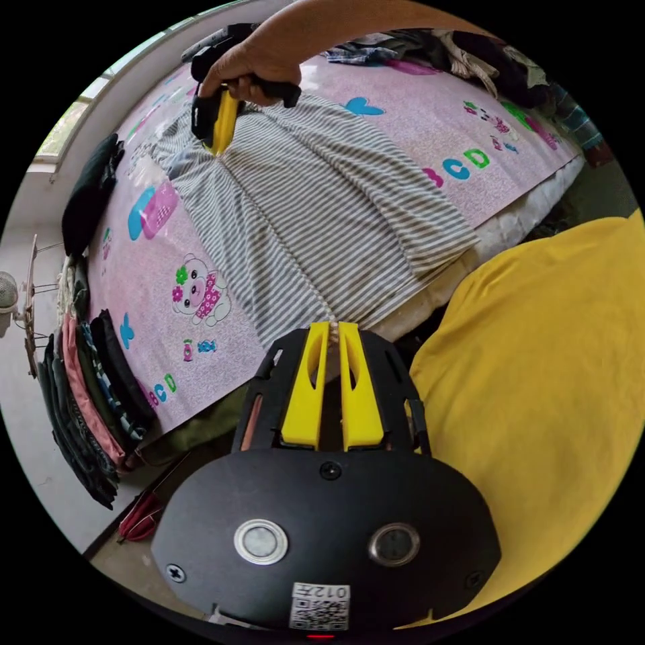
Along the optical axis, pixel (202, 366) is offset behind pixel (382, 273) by 78 mm.
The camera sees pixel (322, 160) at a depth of 238 mm.
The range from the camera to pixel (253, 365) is 313 mm.
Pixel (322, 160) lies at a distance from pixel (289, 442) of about 362 mm.
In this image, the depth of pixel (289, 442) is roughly 62 mm.
